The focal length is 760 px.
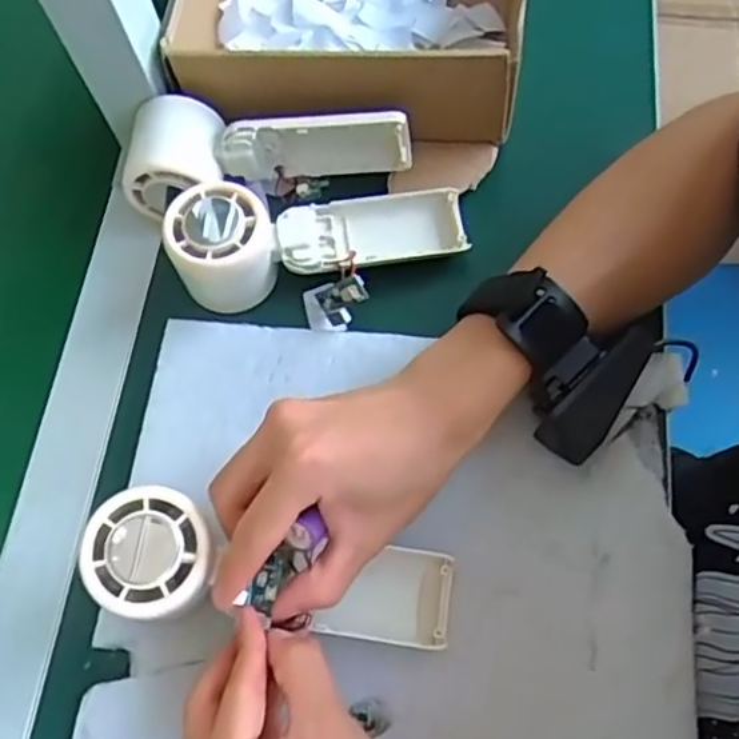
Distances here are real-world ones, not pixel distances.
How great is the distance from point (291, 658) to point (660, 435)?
21.7 centimetres

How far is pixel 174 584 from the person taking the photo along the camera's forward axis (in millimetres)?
328

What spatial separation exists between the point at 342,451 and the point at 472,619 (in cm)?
11.8

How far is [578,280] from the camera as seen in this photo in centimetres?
38.9

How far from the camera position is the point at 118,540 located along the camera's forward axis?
33.1cm

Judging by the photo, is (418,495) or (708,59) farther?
(708,59)

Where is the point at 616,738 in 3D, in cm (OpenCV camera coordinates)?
(10.8, 16.1, 33.3)

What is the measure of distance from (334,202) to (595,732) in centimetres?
30.3

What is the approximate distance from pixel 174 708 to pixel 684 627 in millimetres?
240

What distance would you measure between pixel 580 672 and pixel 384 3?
42.7 cm

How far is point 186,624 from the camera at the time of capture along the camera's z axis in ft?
1.211

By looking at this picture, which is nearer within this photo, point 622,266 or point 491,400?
point 491,400

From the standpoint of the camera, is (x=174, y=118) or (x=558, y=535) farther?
(x=174, y=118)

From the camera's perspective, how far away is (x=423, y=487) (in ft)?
1.083

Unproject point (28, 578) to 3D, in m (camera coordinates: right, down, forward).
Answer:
(-0.170, 0.104, 0.380)

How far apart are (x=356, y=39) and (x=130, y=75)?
0.500 ft

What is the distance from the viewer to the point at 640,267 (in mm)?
385

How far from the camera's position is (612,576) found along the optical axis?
36.4cm

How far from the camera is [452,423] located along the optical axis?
0.344m

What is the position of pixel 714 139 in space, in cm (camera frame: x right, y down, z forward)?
(17.4, -11.6, 38.4)

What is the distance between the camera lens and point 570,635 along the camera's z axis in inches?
14.02

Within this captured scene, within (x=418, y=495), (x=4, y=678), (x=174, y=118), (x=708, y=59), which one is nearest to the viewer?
(x=418, y=495)

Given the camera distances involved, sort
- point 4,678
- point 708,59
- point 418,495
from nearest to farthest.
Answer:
point 418,495
point 4,678
point 708,59
